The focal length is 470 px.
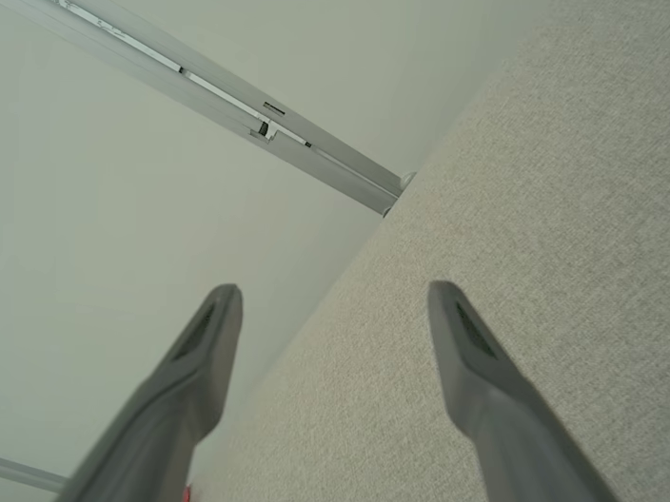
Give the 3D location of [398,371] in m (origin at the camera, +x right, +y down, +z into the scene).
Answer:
(0.042, 0.080, 0.309)

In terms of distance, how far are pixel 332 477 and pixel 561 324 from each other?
193 mm

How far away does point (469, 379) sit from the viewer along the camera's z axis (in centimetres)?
8.6

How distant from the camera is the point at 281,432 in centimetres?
43.2

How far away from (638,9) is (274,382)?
0.44m

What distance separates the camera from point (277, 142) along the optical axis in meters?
0.63

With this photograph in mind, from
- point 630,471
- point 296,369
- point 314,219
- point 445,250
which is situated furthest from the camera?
point 314,219

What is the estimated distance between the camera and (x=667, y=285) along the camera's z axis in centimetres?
18.4

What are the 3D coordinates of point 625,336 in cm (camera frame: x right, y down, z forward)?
(11.6, 3.4, 18.9)

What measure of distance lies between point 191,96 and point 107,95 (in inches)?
4.55

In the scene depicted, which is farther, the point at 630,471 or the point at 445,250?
the point at 445,250

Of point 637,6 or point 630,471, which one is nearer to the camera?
point 630,471

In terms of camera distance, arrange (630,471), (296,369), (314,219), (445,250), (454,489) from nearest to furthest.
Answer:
1. (630,471)
2. (454,489)
3. (445,250)
4. (296,369)
5. (314,219)

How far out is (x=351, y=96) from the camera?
62.0 cm

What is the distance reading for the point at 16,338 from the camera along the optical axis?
0.78 m

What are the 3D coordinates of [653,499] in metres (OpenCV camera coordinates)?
(0.106, 0.083, 0.155)

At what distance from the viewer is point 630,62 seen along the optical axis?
25.9cm

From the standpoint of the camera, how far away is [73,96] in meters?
0.60

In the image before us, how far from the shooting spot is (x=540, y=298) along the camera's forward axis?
23.4 cm

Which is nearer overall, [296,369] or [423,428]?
[423,428]

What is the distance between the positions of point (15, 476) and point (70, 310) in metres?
0.46

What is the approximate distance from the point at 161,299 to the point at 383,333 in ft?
1.71

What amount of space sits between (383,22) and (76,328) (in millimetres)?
676
